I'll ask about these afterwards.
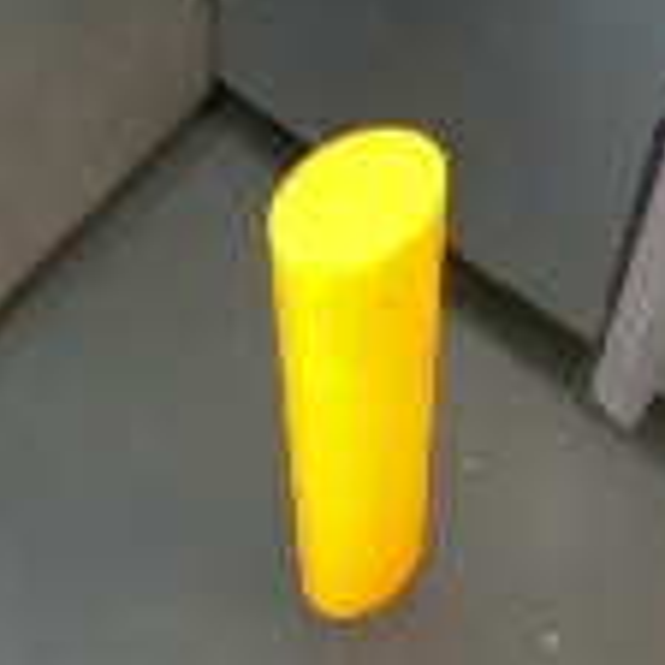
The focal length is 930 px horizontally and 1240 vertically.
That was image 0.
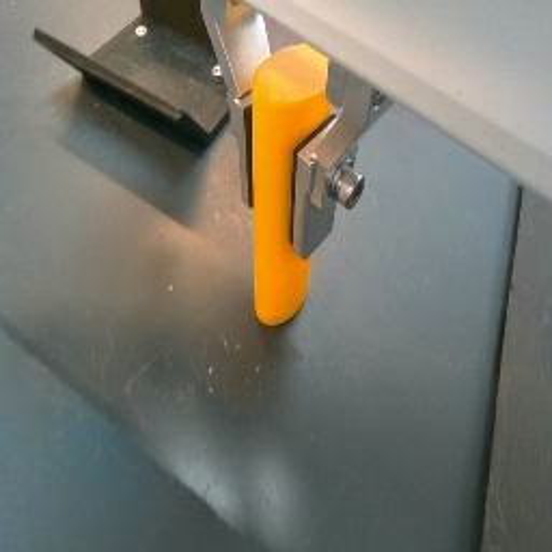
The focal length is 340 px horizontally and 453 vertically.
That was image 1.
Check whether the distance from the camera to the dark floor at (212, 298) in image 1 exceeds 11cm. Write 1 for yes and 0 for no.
1
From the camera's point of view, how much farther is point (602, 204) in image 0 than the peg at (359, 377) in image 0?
by 8cm
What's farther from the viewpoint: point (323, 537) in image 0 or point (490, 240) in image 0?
It would be point (490, 240) in image 0.
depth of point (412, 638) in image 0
It's about 23cm away.
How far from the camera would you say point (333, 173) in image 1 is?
12cm from the camera.
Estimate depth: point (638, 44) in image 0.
Roughly 26cm.
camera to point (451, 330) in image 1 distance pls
Looks like 19cm.
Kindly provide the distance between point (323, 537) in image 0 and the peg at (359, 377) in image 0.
roughly 5cm
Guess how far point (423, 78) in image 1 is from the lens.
I'd estimate 6cm.
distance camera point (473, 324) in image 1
Close to 19cm.
